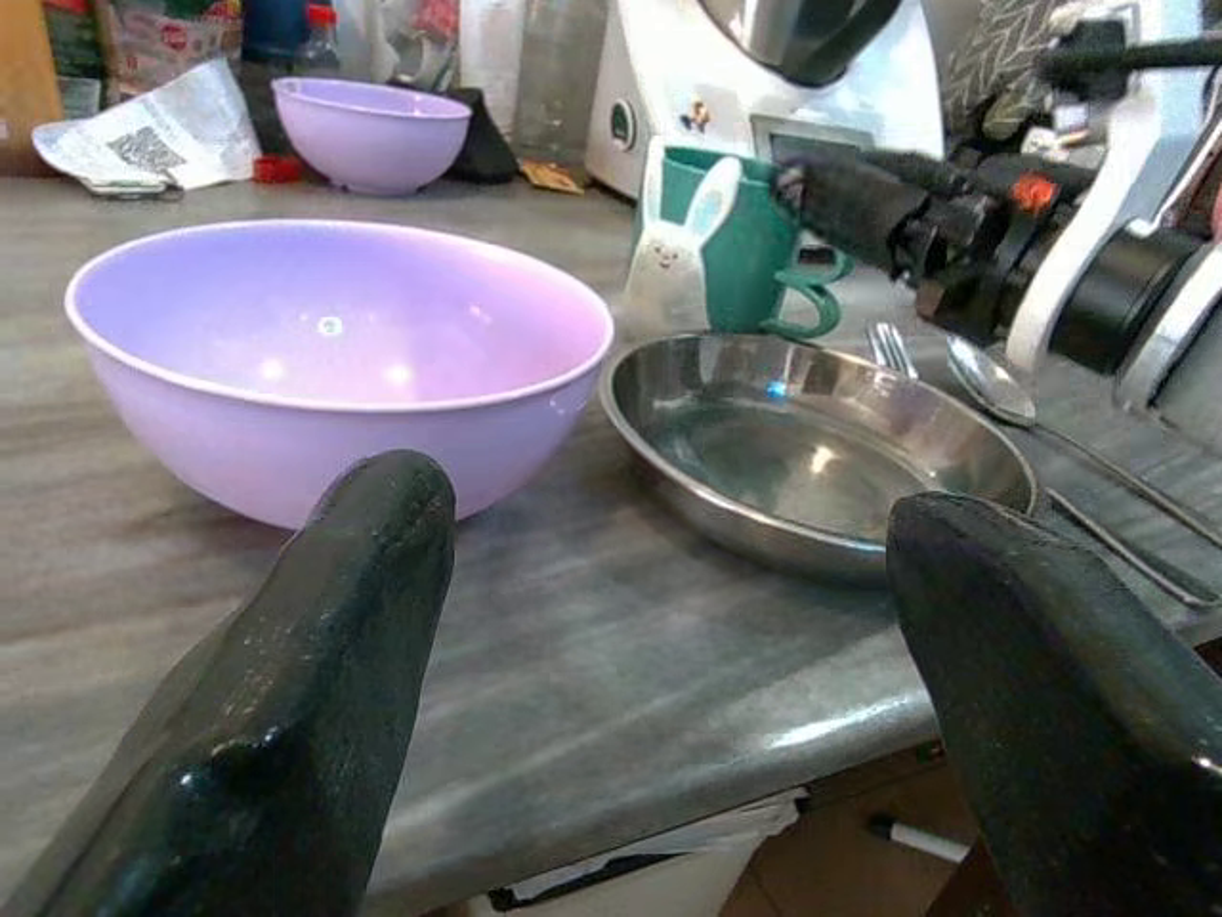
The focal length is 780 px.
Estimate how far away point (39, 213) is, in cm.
41.8
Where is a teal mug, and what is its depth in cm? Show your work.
Location: (715, 249)
Edge pixels: (730, 330), (757, 161)
Size in pixels = sqrt((757 - 730)^2 + (330 - 161)^2) = 171 px
Actual size ≈ 7.2 cm
Depth = focal length * actual size / size in pixels = 780 * 7.2 / 171 = 32.8 cm
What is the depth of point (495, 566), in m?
0.227
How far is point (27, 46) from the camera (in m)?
0.447
